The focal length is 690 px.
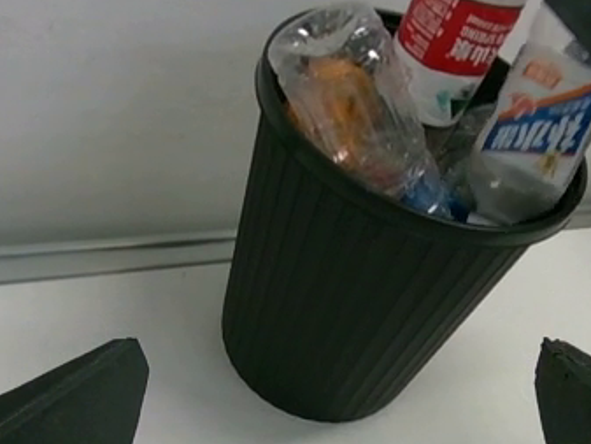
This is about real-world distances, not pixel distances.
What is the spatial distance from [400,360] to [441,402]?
0.147 metres

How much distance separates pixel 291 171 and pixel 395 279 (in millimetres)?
92

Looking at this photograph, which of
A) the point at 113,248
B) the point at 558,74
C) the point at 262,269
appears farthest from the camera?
the point at 113,248

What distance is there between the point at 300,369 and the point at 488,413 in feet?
0.719

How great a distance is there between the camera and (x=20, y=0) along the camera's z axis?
51.9 centimetres

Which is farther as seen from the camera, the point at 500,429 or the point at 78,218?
the point at 78,218

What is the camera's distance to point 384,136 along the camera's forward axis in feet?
1.367

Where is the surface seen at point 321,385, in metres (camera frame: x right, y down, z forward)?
(0.021, 0.128, 0.531)

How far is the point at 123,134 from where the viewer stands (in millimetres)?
626

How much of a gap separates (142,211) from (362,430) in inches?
11.85

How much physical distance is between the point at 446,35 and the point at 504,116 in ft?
0.195

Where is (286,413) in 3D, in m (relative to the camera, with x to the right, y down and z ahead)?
(-0.007, 0.162, 0.577)

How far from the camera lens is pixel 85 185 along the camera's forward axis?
65.0cm

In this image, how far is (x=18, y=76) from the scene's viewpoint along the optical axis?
1.835ft

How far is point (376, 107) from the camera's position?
0.412 metres

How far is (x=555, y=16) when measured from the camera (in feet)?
1.304

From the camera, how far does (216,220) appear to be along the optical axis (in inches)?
28.97

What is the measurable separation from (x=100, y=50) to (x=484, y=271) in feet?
1.137

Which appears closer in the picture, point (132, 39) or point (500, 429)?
point (132, 39)

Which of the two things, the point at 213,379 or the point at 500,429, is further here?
the point at 500,429

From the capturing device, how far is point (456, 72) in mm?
418

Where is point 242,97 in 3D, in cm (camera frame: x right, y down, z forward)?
(-4.6, -11.2, 64.0)

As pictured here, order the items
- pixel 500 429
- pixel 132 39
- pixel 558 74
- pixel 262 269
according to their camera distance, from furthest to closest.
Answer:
pixel 500 429
pixel 132 39
pixel 262 269
pixel 558 74
